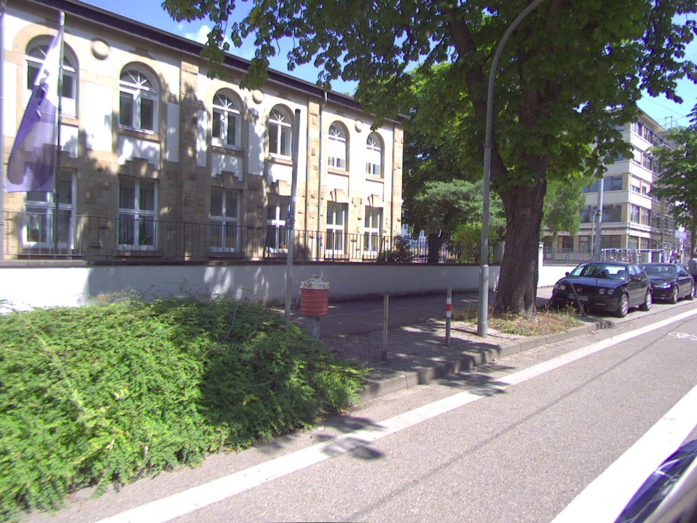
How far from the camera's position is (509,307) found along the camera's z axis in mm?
9438

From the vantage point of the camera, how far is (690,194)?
70.1 feet

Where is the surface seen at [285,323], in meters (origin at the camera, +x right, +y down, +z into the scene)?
(-1.16, 1.10, 7.87)

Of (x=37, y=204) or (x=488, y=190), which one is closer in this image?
(x=488, y=190)

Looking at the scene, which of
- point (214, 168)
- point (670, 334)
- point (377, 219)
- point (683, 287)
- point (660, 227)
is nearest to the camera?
point (670, 334)

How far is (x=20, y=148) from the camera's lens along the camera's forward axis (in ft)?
24.2

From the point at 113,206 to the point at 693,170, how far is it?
24.8 metres

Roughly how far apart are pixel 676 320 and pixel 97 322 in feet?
42.0

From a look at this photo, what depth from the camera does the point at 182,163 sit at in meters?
14.2

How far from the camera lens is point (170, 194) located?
46.1 ft

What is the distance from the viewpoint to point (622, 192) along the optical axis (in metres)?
60.5

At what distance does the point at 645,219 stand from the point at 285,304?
74.5m

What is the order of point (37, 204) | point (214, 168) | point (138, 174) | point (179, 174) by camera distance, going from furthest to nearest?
point (214, 168)
point (179, 174)
point (138, 174)
point (37, 204)

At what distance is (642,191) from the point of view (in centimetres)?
6285

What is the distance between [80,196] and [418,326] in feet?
34.3

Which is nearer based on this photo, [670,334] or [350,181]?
[670,334]

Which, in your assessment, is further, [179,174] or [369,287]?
[179,174]

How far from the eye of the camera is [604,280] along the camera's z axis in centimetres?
1217

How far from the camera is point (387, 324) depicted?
325 inches

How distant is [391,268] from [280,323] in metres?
5.46

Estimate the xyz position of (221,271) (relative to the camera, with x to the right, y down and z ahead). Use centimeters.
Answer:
(-267, 20, 887)

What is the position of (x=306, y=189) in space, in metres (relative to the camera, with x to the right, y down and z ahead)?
(-1.79, -2.92, 18.01)

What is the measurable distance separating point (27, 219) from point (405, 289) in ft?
36.6
